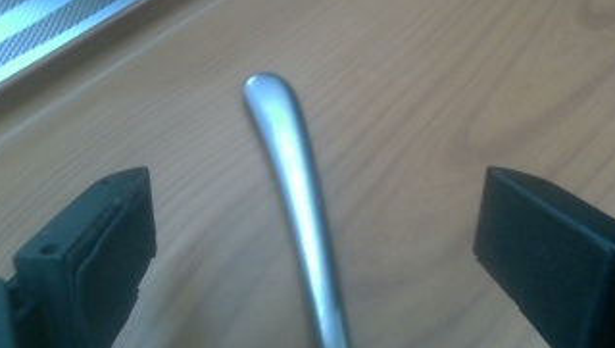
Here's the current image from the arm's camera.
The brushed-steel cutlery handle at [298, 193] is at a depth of 14 cm.
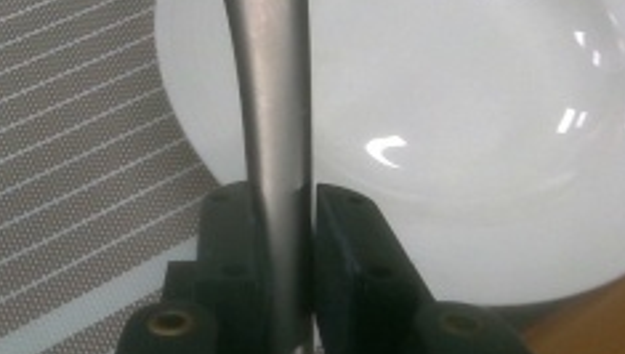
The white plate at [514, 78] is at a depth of 25 cm.
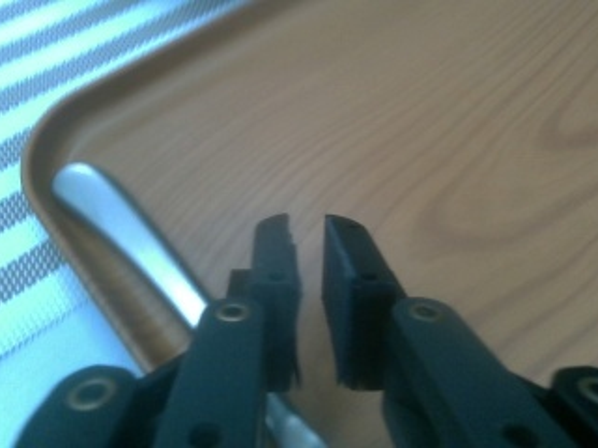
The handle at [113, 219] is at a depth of 12 cm.
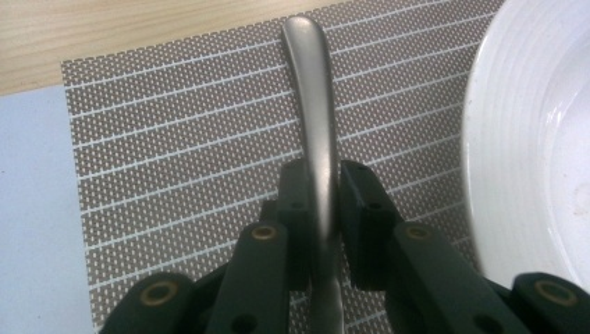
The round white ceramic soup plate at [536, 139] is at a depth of 10 cm.
